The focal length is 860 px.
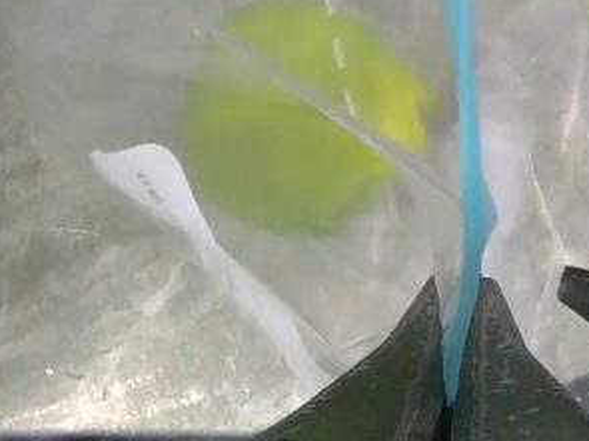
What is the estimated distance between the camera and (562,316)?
0.38 m

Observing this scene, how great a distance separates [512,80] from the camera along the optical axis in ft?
1.18

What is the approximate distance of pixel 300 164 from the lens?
13.39 inches

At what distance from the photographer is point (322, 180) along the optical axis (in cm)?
34.2

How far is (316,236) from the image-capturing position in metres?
0.35

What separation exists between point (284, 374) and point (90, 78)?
13.4 cm

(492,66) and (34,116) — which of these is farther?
(492,66)

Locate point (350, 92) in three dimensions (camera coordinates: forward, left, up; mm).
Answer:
(339, -23, 50)

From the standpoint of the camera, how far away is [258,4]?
0.33 metres

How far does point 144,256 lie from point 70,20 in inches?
3.47

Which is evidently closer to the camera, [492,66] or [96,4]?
[96,4]

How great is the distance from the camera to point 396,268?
35.4 centimetres

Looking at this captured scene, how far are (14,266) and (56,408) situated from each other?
5.4 cm

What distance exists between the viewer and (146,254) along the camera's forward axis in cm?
34.2

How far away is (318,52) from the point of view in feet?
1.11

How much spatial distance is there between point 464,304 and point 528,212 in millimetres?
257

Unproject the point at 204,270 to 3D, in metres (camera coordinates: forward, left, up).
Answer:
(0.347, 0.032, -0.019)

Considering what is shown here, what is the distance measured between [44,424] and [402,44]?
0.19 m

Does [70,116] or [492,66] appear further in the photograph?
[492,66]

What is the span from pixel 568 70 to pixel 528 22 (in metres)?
0.03

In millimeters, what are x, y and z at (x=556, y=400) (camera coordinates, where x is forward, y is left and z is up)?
(87, -27, -19)
